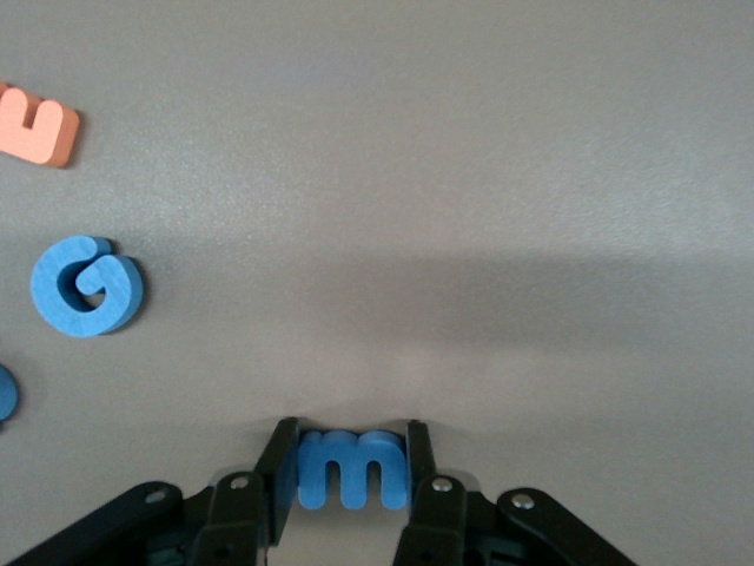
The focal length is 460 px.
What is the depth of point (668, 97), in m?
0.148
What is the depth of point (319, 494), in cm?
14.9
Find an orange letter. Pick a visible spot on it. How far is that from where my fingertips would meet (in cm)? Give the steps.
Where the fingertips would meet: pixel (352, 460), depth ≈ 16.4 cm
Orange letter: pixel (38, 130), depth ≈ 14.0 cm
Forward = object depth − fingertip depth = 14.0 − 16.4 = -2.4 cm
Right of the fingertips ≈ -9.6 cm
Down from the fingertips ≈ -11.1 cm
Total distance = √(forward² + right² + down²) = √((-2.4)² + (-9.6)² + (-11.1)²) = 14.9 cm
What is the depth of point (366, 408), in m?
0.157
